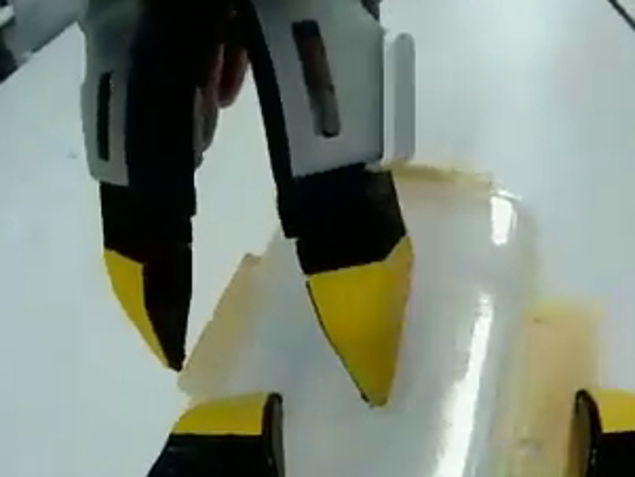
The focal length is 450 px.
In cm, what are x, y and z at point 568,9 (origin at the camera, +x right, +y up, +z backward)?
(28.5, 27.0, -41.4)

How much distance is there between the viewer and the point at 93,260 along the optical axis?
32.0 centimetres

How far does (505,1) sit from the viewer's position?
451mm

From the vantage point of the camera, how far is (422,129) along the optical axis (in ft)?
1.059

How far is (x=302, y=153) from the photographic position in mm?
99

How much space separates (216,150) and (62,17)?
1.894 meters

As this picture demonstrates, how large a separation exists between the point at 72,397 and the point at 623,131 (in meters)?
0.429

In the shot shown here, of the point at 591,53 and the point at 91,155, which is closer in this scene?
the point at 91,155

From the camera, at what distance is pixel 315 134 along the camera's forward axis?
0.097 m

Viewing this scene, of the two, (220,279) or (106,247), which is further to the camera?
(220,279)

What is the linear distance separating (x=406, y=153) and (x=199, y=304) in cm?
20.2

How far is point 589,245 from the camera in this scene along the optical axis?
0.221 m

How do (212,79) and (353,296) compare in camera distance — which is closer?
(353,296)

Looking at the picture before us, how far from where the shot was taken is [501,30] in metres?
0.403

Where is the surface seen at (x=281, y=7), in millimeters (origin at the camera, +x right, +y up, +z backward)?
(-10, 51, -91)

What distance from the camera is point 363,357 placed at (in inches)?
4.42

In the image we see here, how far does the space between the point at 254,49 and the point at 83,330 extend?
0.846 feet

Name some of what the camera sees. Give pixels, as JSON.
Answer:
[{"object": "clear food container", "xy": [395, 418]}]
